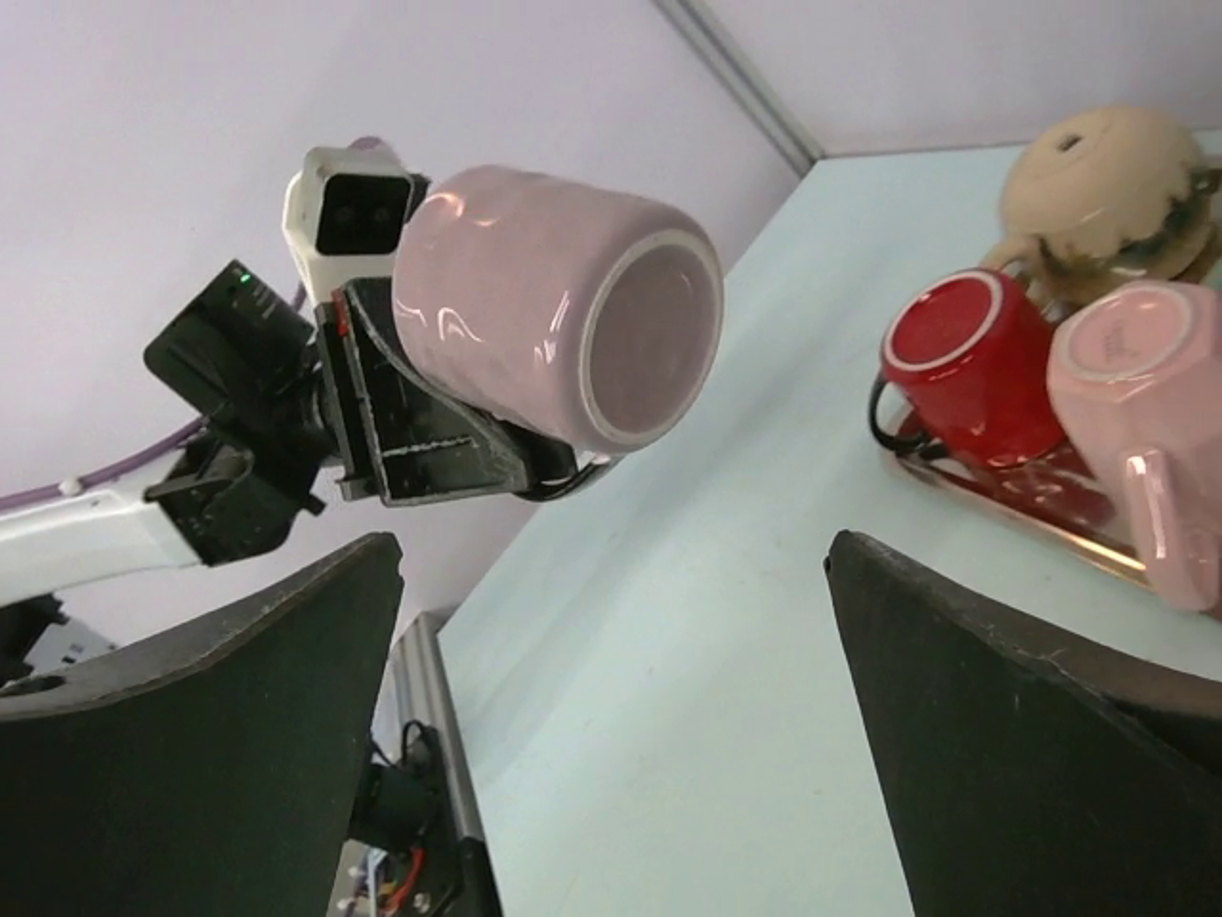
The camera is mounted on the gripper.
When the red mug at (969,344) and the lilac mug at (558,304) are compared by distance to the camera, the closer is the lilac mug.
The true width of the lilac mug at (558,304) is 7.8 cm.
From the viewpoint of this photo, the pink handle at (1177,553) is 28.8 cm away.
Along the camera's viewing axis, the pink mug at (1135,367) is 28.1 cm out.
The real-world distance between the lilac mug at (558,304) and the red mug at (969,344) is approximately 26.4 cm.
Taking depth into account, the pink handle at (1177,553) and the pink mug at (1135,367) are 7.5 cm apart.
